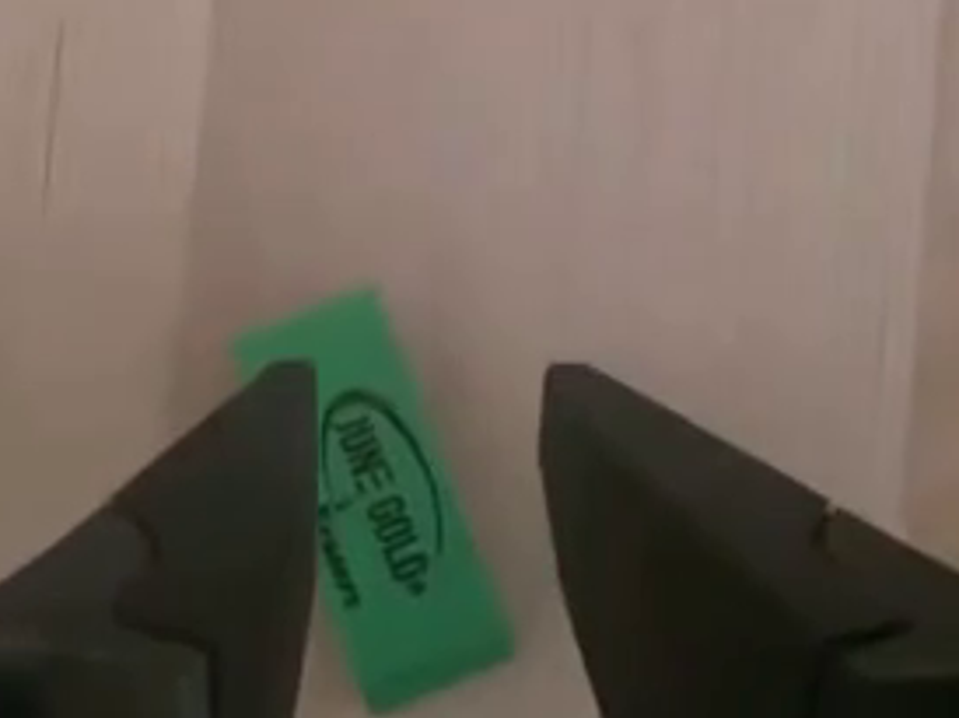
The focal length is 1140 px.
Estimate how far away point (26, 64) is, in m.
0.14
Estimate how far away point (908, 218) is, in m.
0.14
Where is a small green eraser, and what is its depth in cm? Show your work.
Position in the image: (407, 590)
Edges: (301, 314), (444, 683)
Apparent size = sqrt((444 - 301)^2 + (683 - 314)^2) = 396 px
Actual size ≈ 4.6 cm
Depth = focal length * actual size / apparent size = 1140 * 4.6 / 396 = 13.2 cm
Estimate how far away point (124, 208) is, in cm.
13.9
